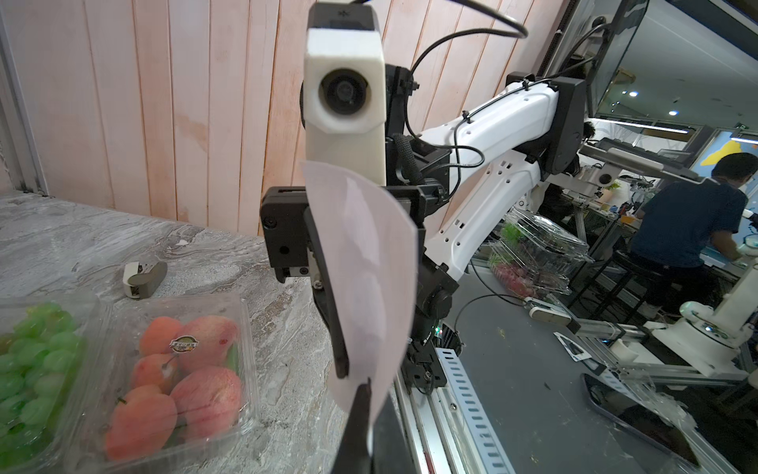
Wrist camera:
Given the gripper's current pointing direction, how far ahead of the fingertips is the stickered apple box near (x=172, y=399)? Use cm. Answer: 9.3 cm
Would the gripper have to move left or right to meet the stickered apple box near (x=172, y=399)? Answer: left
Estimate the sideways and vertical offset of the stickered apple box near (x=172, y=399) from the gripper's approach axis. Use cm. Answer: left by 18.2 cm and down by 14.0 cm
